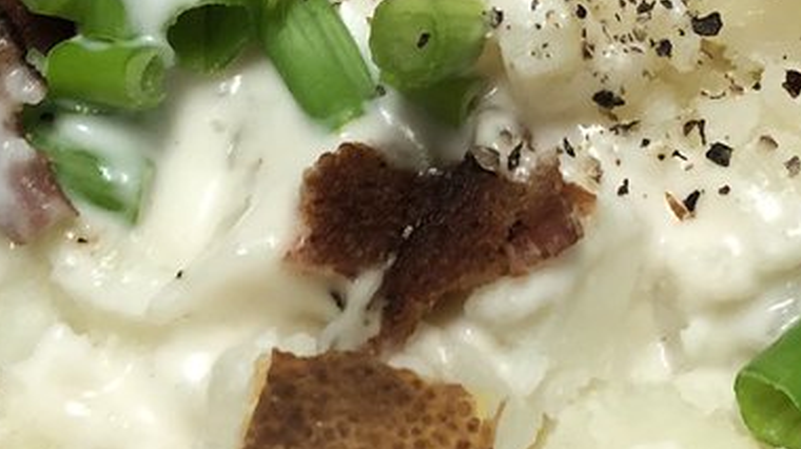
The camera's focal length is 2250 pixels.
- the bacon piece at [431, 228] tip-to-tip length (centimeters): 2.6
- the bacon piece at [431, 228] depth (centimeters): 21.0
